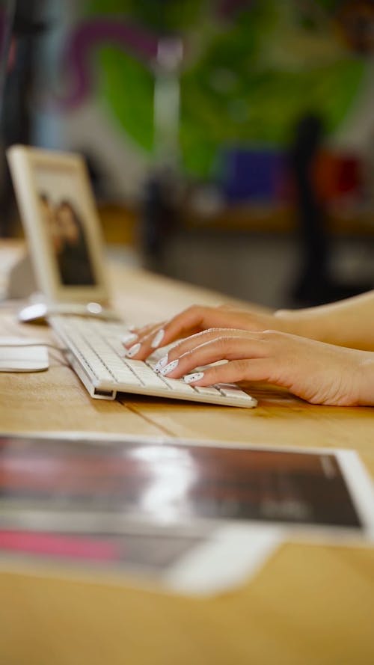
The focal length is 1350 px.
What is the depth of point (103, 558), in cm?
90.0
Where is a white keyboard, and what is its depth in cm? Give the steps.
Pixel: (127, 372)
Opposite edges: (49, 322), (254, 405)
Size in pixels = sqrt((254 - 49)^2 + (405 - 322)^2) = 221 px
Actual size: about 19.7 cm
Distance from the camera = focal length * actual size / size in pixels = 1350 * 19.7 / 221 = 120.3 cm
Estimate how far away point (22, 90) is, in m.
1.820
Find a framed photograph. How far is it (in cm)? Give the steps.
Pixel: (60, 224)
Opposite edges: (36, 148), (82, 301)
Size in pixels = sqrt((82 - 36)^2 + (301 - 148)^2) = 160 px
Actual size: about 19.3 cm
Distance from the camera = focal length * actual size / size in pixels = 1350 * 19.3 / 160 = 162.8 cm
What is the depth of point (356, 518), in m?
0.956
